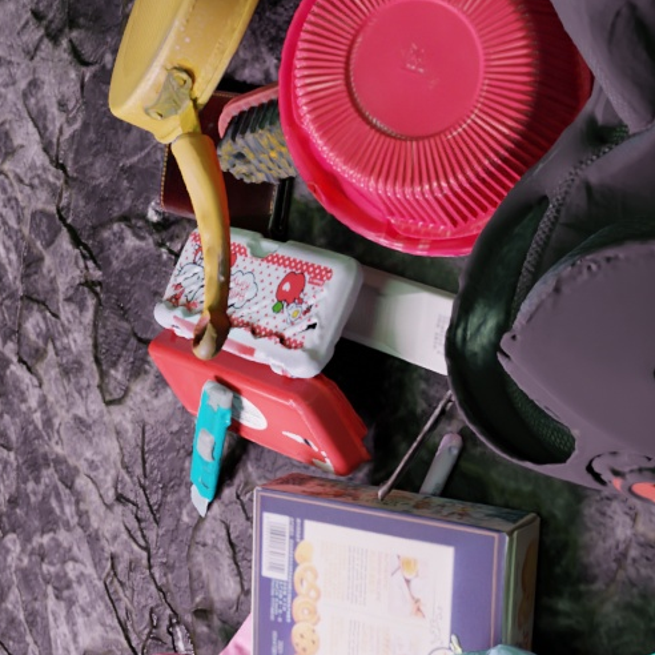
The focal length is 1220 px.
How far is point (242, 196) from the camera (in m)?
0.855
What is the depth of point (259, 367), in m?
0.772
